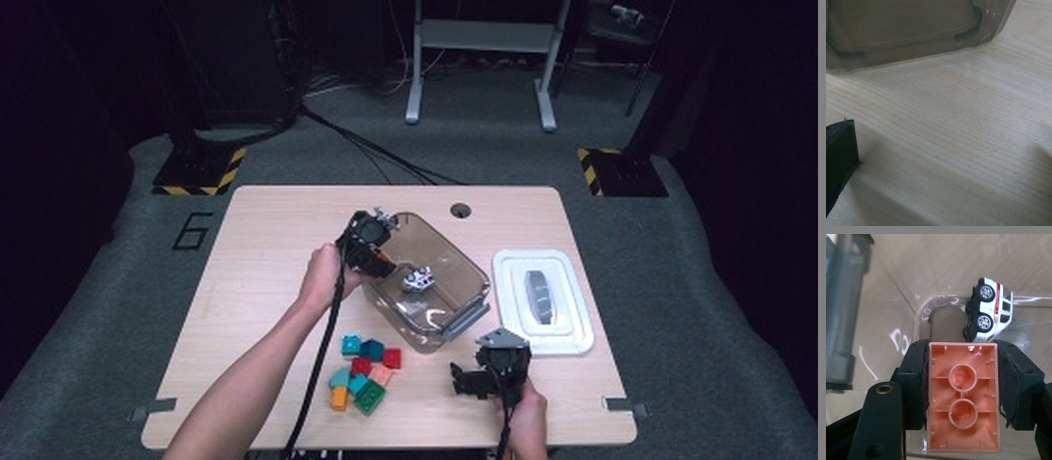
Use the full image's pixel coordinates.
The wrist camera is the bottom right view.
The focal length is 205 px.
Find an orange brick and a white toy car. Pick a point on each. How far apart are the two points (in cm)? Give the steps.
Orange brick: pixel (963, 397), depth: about 9.2 cm
White toy car: pixel (989, 311), depth: about 18.1 cm
Gap in the image plane: about 6.3 cm
Depth gap = 18.1 - 9.2 = 8.9 cm
Total distance = sqrt(gap in the image plane^2 + depth gap^2) = sqrt(6.3^2 + 8.9^2) = 10.9 cm
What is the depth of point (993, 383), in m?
0.093
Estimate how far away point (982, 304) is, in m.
0.181
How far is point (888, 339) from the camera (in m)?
0.233
